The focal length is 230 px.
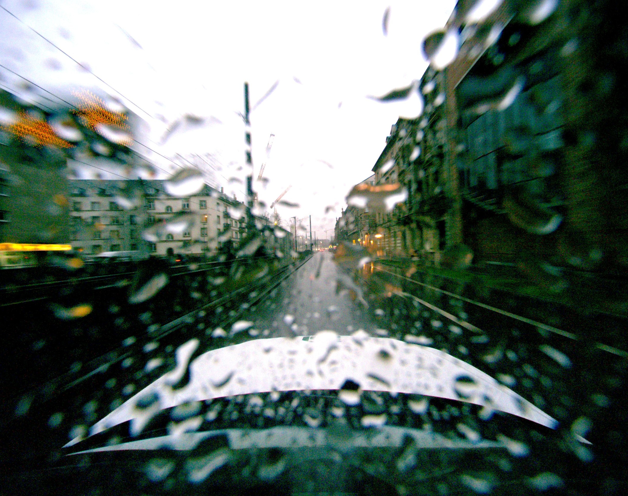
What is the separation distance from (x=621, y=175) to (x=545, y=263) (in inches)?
184

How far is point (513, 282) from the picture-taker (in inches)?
347

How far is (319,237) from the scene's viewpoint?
198ft

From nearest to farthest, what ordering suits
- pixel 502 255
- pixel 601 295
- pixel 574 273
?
pixel 601 295, pixel 574 273, pixel 502 255

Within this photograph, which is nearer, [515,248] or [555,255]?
[555,255]

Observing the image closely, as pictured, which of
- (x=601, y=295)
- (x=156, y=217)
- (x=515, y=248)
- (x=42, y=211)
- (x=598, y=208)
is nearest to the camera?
(x=601, y=295)

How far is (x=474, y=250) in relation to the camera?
56.3 ft

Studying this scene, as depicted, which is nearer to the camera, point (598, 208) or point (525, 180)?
point (598, 208)

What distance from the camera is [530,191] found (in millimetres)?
12856

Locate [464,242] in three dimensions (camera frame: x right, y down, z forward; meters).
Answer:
(10.68, -0.30, 17.22)

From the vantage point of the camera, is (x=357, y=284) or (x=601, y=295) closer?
(x=601, y=295)

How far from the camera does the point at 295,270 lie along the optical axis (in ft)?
52.5

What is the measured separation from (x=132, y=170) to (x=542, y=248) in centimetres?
1664

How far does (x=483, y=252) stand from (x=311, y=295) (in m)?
14.8

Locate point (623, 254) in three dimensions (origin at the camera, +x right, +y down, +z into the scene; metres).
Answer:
(11.37, 0.28, 8.76)

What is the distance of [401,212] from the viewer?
2652 cm

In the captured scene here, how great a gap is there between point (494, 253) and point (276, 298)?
50.4ft

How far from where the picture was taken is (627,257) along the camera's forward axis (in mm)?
8682

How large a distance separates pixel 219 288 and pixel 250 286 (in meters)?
2.31

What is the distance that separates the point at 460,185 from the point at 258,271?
14193 millimetres

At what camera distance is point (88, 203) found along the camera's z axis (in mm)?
51398

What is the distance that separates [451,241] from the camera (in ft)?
60.6

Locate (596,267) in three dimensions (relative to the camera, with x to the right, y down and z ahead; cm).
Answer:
(1046, 79, 885)
